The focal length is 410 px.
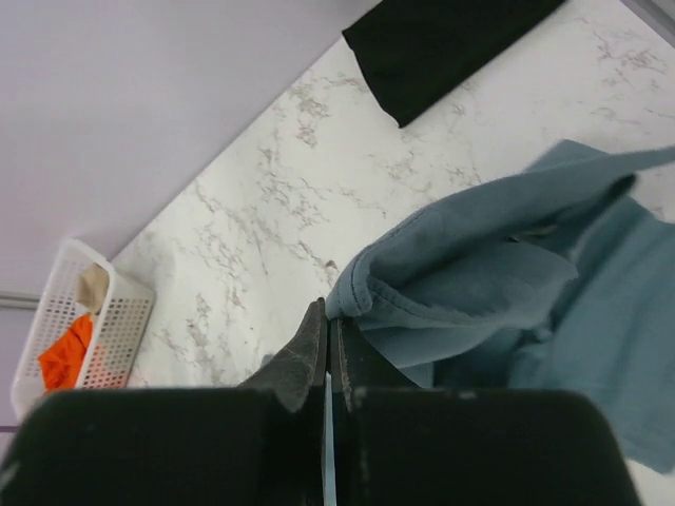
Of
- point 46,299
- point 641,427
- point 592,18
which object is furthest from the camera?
point 46,299

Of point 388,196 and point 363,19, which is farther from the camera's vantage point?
point 363,19

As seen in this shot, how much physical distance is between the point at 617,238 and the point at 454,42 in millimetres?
288

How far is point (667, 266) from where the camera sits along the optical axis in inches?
11.85

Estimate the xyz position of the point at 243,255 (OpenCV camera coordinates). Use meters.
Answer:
(-0.145, 0.003, 0.647)

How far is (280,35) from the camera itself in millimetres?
589

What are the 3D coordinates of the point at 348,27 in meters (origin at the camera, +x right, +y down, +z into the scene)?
(0.018, -0.320, 0.580)

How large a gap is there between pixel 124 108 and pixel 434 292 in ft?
1.952

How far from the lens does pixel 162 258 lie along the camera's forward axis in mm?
782

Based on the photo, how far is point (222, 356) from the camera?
630mm

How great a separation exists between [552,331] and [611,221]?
98 mm

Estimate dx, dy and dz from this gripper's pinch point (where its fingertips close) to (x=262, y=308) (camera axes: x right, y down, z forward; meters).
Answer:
(-0.105, 0.058, 0.450)

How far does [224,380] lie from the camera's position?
2.021 ft

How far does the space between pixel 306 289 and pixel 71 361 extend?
574 millimetres

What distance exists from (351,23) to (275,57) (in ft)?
0.405

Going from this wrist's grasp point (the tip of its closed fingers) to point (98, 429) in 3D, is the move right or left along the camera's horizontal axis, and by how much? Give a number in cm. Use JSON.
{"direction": "left", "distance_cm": 1.7}

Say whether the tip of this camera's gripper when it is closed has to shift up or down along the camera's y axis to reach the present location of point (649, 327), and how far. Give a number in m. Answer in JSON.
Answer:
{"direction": "down", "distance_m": 0.033}

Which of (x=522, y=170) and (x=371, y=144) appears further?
(x=371, y=144)

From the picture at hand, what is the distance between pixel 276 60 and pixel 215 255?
32.3 cm

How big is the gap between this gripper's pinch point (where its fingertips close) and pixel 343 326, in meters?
0.032

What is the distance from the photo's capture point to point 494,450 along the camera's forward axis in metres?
0.031

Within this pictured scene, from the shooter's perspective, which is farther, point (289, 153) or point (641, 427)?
point (289, 153)

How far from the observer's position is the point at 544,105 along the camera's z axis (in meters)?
0.420

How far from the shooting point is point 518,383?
1.117 feet

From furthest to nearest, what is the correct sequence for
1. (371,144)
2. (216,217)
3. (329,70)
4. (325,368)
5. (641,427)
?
(216,217) > (329,70) > (371,144) > (641,427) > (325,368)

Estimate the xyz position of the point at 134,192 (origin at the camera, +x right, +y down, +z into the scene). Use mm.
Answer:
(-374, -115, 762)

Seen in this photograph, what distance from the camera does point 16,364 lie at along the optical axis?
863mm
